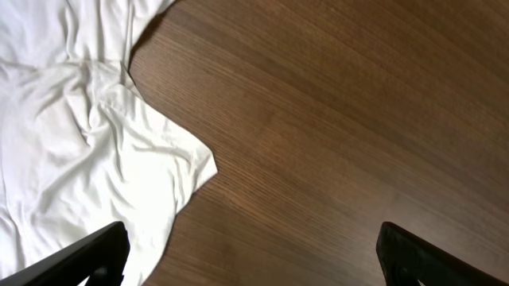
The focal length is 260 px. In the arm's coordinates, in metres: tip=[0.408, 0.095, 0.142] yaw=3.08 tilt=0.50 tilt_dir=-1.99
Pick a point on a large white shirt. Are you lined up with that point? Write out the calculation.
Large white shirt: at (103, 165)
Spot straight below the gripper: (222, 180)
Error right in the picture ≈ -0.102 m
Error up in the picture ≈ 0.016 m
Picture right, in the arm's axes = (cos(yaw), sin(yaw)) = (cos(3.08), sin(3.08)) = (-0.998, 0.062)
Picture up, in the arm's axes = (-sin(yaw), cos(yaw)) = (-0.062, -0.998)
Move = error right * picture right + error up * picture up = -0.102 * (-0.998, 0.062) + 0.016 * (-0.062, -0.998) = (0.101, -0.022) m
New position = tip + move = (0.408, 0.095) + (0.101, -0.022) = (0.509, 0.073) m
Distance to move = sqrt(0.101^2 + (-0.022)^2) = 0.103 m
Lined up (within 0.02 m)? 0.103 >= 0.02, so no
